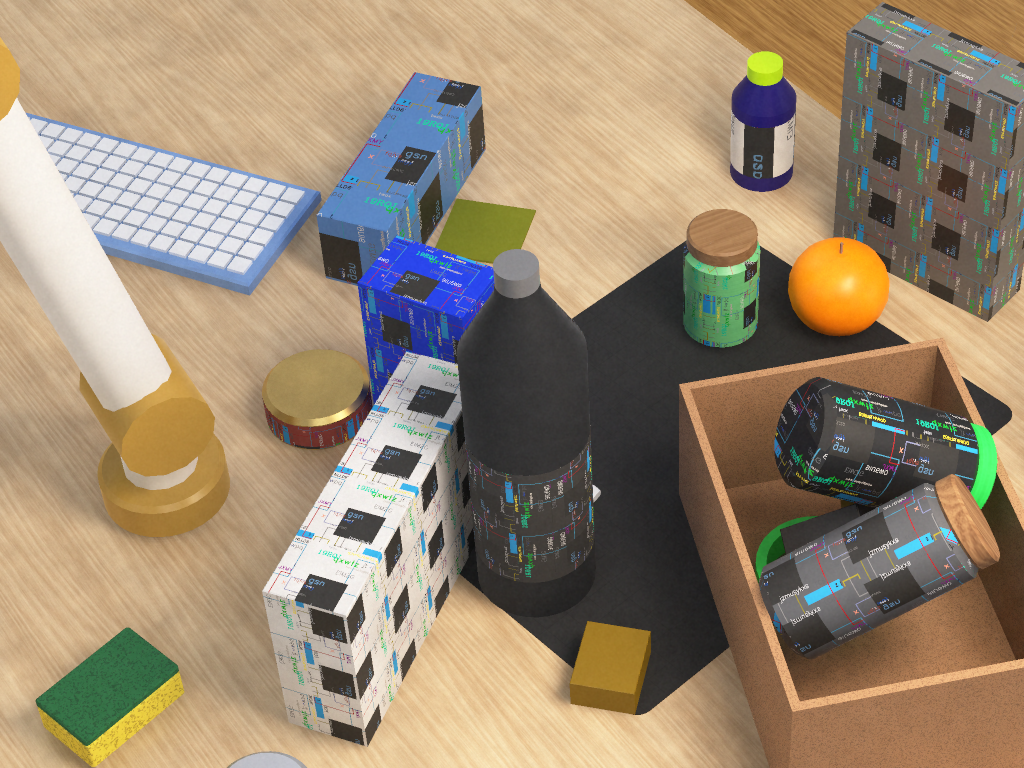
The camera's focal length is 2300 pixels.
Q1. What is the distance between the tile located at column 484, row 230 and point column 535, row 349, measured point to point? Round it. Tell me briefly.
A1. It comes to 0.5 meters.

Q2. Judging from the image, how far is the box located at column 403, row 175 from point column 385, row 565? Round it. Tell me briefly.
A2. 0.5 meters

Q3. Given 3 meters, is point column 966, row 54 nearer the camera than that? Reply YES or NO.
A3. YES

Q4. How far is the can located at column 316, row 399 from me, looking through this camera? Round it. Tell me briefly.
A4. Approximately 1.8 meters.

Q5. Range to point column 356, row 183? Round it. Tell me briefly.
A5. About 1.9 meters.

